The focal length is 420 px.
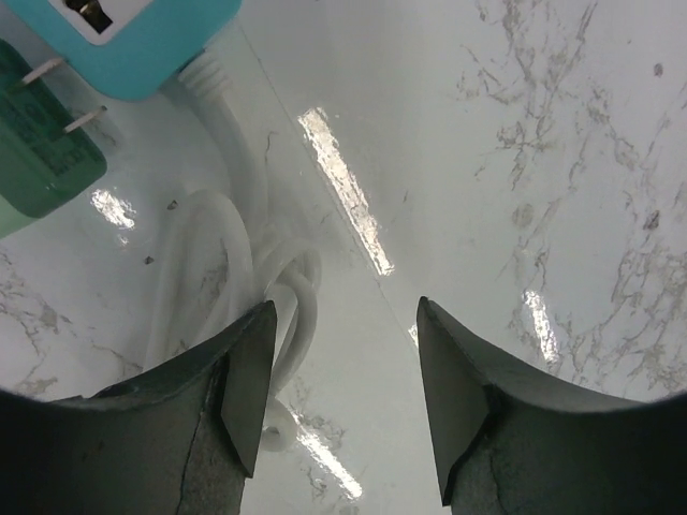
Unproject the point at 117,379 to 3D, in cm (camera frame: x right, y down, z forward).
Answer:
(-9.3, 4.8, 16.7)

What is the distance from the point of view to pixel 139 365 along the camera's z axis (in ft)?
0.550

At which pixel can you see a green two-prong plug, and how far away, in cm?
(43, 161), 10.6 cm

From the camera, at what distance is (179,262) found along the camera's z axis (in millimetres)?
158

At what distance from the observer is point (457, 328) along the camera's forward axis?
114 millimetres

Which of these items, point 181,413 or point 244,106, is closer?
point 181,413

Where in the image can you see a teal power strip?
(129, 32)

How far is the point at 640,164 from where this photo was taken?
0.223m

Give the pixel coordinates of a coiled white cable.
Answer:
(238, 258)

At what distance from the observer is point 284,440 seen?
201 millimetres

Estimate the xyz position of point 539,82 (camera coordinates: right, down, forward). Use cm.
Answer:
(8.3, -7.8, 18.3)

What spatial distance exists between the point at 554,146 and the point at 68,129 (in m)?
0.195

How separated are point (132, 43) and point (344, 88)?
0.074 m

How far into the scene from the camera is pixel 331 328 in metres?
0.193

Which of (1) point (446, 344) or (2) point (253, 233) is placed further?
(2) point (253, 233)

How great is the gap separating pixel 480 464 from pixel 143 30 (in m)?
0.124

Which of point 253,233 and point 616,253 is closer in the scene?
point 253,233

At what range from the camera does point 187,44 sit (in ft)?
0.354

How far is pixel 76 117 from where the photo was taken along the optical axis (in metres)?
0.130

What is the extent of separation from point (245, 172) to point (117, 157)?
4.2 centimetres
